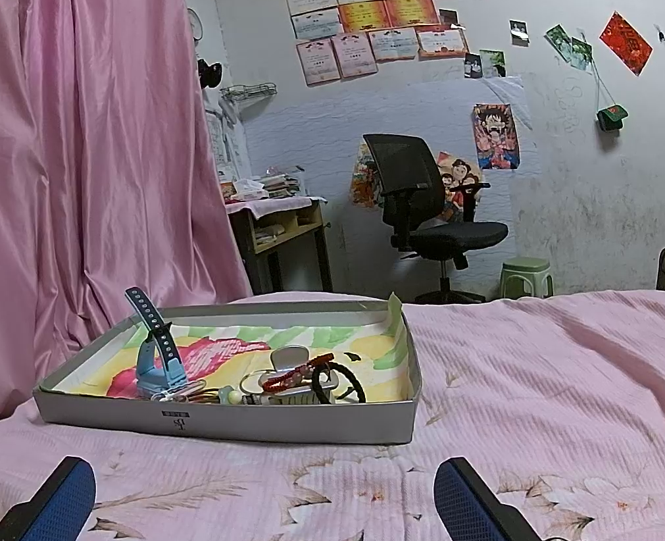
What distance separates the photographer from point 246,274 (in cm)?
117.4

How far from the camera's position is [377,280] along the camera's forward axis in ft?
8.41

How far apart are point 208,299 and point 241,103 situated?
1858mm

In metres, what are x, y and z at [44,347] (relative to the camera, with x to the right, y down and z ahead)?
(-0.497, 0.116, 0.562)

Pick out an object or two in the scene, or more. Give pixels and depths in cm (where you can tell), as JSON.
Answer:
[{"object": "green stool", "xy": [528, 276], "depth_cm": 204.9}, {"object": "light blue watch", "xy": [156, 362], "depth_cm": 36.8}, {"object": "red bracelet", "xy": [291, 385]}, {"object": "flowered pink bedspread", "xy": [553, 428], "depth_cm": 28.1}, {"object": "shallow grey box tray", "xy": [231, 424], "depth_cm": 29.3}, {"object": "desk", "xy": [277, 230]}]

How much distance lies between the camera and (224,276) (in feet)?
3.85

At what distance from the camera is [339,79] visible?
7.797 ft

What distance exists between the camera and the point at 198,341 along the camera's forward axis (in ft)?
1.67

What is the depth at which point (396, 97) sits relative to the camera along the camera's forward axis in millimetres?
2337

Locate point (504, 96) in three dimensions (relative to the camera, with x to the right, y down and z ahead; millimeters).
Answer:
(1101, -1119, 2213)

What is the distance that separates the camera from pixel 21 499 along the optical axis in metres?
0.20

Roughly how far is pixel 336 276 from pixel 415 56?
1.54 m

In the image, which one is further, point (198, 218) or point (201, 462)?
point (198, 218)

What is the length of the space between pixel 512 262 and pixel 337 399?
2.10 meters

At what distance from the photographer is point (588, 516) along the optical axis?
0.18m

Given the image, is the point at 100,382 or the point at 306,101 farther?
the point at 306,101

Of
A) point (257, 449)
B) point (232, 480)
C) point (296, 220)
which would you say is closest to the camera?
point (232, 480)

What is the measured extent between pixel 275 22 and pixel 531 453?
2833 millimetres
